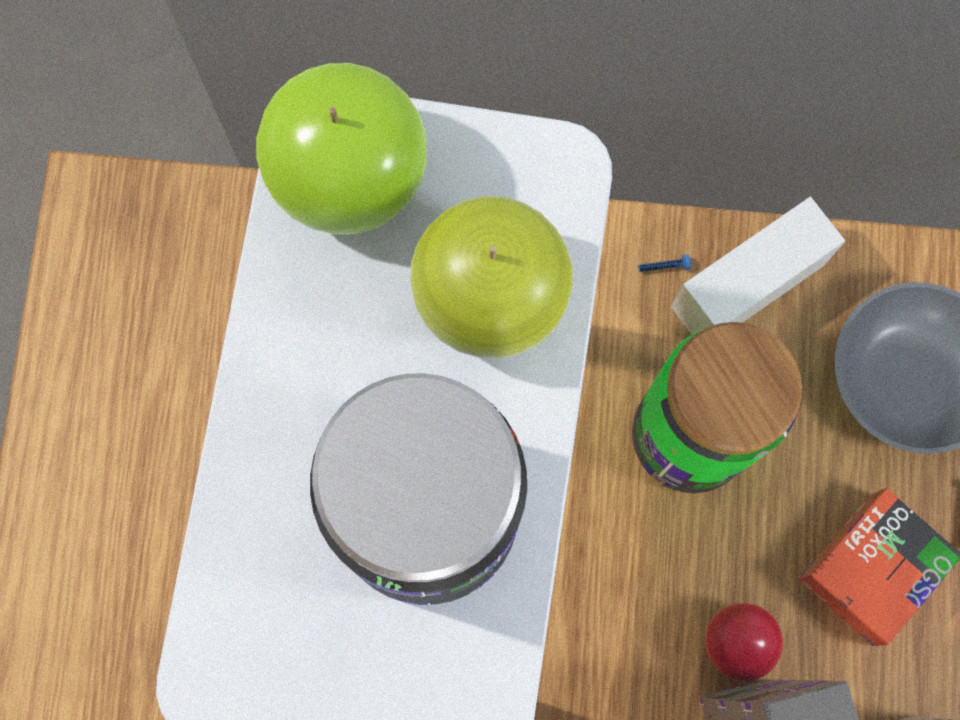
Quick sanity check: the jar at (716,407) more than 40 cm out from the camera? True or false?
True.
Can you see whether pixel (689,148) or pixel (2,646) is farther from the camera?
Pixel (689,148).
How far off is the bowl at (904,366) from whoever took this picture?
85.3 cm.
